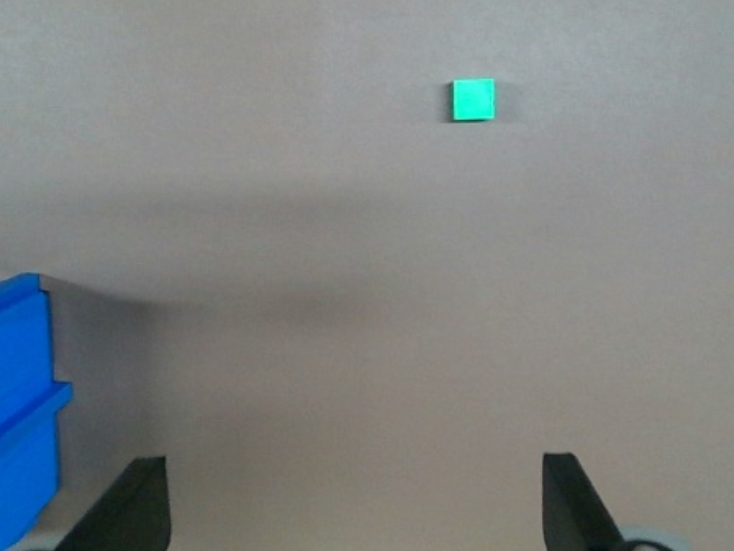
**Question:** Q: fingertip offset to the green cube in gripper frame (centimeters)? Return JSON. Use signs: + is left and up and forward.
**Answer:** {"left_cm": -7.9, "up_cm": 13.7, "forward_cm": 40.8}

